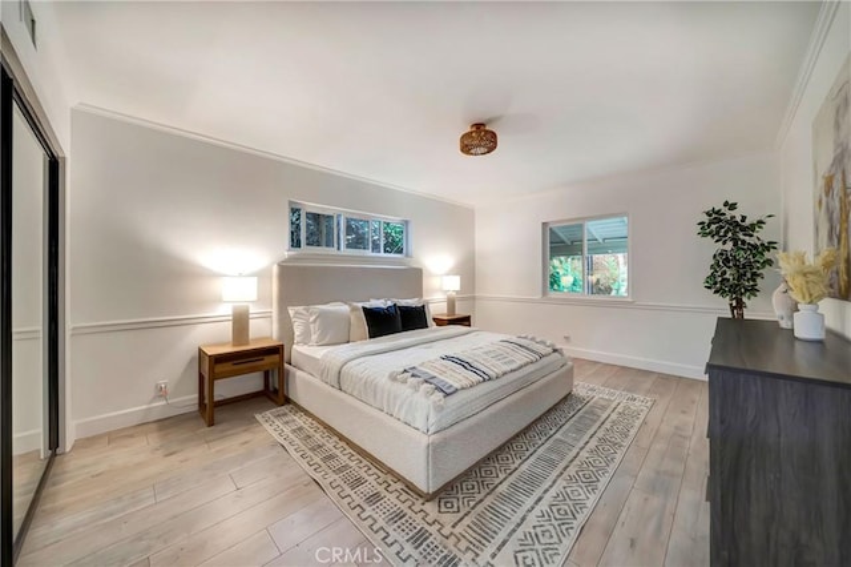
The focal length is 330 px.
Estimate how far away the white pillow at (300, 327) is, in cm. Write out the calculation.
Opposite edges: (297, 306), (301, 345)
Real size ≈ 39.3 cm
Size in the image = √((301 − 297)² + (345 − 306)²) = 39 px
Depth = focal length × real size ÷ size in the image = 330 × 39.3 ÷ 39 = 332.5 cm
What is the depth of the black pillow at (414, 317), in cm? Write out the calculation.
Opposite edges: (399, 317), (427, 317)
Real size ≈ 32.2 cm
Size in the image = 427 − 399 = 28 px
Depth = focal length × real size ÷ size in the image = 330 × 32.2 ÷ 28 = 379.5 cm
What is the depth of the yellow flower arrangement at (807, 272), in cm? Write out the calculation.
Opposite edges: (778, 263), (836, 263)
Real size ≈ 26.4 cm
Size in the image = 836 − 778 = 58 px
Depth = focal length × real size ÷ size in the image = 330 × 26.4 ÷ 58 = 150.2 cm
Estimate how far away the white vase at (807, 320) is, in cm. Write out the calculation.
Opposite edges: (809, 304), (809, 340)
Real size ≈ 16.7 cm
Size in the image = 340 − 304 = 36 px
Depth = focal length × real size ÷ size in the image = 330 × 16.7 ÷ 36 = 153.1 cm
